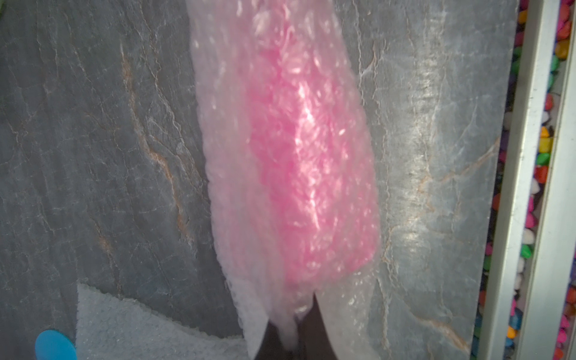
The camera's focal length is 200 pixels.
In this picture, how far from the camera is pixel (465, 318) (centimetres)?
14.9
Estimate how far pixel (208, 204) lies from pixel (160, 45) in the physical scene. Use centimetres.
13.4
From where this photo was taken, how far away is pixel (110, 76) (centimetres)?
18.7
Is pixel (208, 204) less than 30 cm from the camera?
yes
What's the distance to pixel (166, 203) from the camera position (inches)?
7.5
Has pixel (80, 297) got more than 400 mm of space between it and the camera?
no
